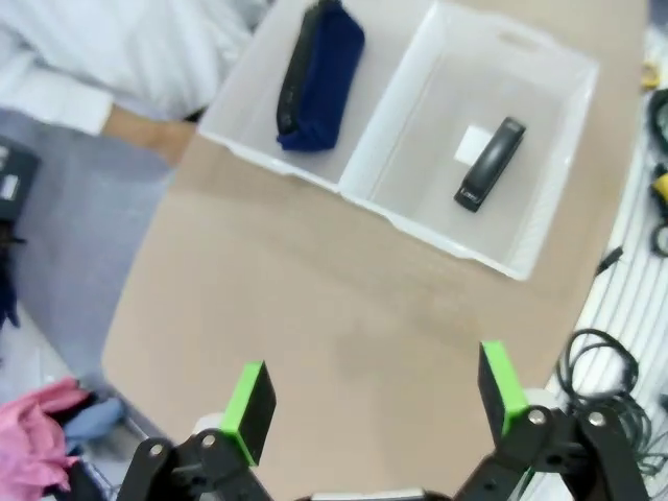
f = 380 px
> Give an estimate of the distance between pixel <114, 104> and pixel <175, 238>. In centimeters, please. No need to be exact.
27
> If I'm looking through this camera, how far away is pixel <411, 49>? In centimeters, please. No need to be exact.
40
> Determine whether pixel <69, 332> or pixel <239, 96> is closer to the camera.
pixel <239, 96>
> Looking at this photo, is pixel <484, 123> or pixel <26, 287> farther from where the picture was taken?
pixel <26, 287>
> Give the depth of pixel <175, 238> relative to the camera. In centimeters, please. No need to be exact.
53
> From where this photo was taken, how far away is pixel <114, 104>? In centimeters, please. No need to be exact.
53
